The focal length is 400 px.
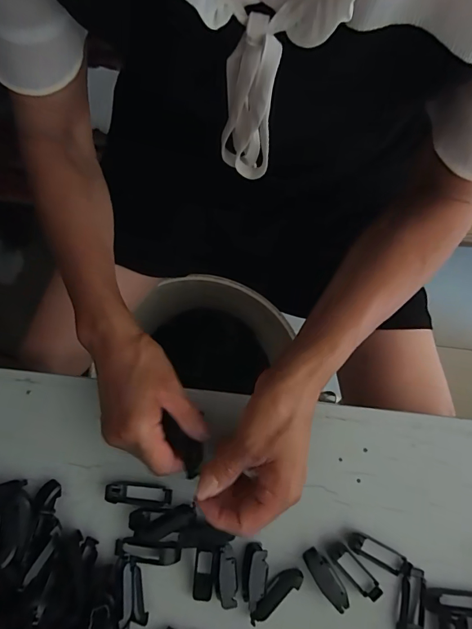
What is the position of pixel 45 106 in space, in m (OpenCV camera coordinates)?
(-0.159, -0.171, 0.329)

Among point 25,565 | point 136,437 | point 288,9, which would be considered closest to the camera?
point 288,9

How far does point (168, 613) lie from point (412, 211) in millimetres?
391

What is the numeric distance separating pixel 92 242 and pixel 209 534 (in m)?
0.262

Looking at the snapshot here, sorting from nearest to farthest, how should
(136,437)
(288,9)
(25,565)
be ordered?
(288,9) → (136,437) → (25,565)

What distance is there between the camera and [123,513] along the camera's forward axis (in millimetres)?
330

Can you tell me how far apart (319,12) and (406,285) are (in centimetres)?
19.2

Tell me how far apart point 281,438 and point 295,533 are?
0.135 m

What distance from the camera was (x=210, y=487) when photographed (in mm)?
277

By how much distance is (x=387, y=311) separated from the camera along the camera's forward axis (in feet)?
1.061

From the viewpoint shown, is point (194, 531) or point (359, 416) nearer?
point (194, 531)

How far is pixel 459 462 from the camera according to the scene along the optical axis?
35.4 centimetres

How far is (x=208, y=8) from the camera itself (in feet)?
0.696

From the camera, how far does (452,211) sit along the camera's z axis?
33.1cm

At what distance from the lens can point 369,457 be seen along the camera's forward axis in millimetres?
355

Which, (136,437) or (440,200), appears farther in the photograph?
(440,200)

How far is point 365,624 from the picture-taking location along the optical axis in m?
0.328

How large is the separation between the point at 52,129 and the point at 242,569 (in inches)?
15.98

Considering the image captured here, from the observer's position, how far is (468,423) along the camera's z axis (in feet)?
1.193

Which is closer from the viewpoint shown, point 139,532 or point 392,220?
point 139,532

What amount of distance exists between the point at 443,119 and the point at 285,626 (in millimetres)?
413

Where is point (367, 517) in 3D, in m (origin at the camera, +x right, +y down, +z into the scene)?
(0.112, 0.177, 0.344)

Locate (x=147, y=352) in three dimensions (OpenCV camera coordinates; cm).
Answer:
(-6.7, 2.9, 29.3)
